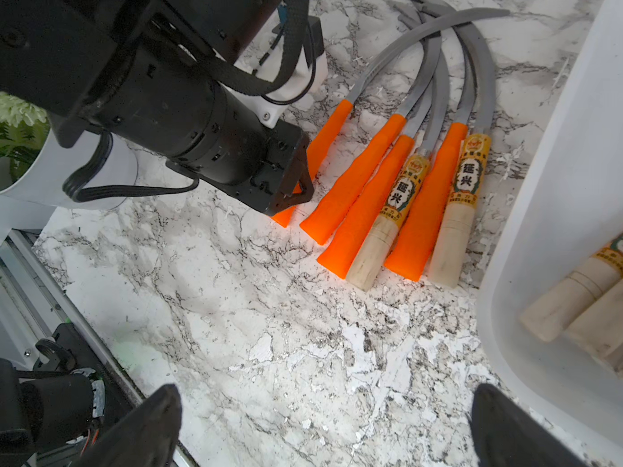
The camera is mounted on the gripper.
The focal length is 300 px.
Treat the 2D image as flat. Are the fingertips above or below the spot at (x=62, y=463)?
In the 2D image, the fingertips are above the spot at (x=62, y=463).
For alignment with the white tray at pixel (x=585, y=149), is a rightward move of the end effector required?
Yep.
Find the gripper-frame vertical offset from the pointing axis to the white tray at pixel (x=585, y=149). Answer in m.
Go 0.032 metres up.
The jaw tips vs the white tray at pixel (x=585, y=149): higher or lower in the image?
In the image, the jaw tips appear lower than the white tray at pixel (x=585, y=149).
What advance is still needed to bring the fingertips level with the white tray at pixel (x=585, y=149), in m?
Looks like 0.192 metres.
